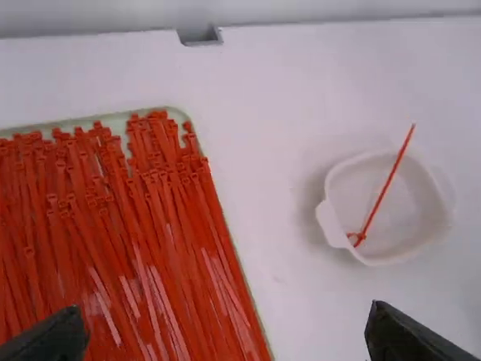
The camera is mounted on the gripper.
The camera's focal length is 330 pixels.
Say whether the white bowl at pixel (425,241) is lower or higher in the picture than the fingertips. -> higher
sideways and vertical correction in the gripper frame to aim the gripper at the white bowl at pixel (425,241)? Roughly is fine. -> 0.27 m to the right, 0.17 m down
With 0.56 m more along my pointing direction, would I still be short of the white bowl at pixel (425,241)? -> no
